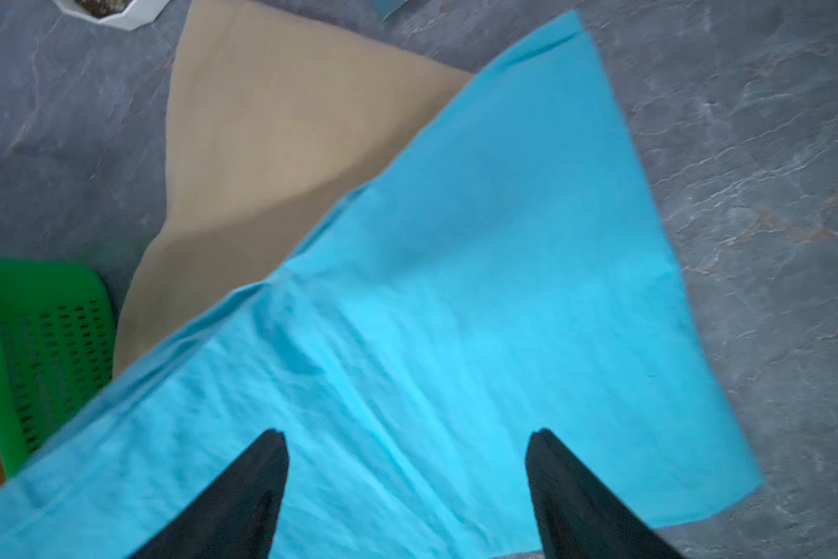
Horizontal alignment with the green basket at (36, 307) requires moving which way, left or right?
Answer:
Left.
how far ahead of the gripper tips is the green basket along its axis
No need to be exact.
Answer:
0.14 meters.
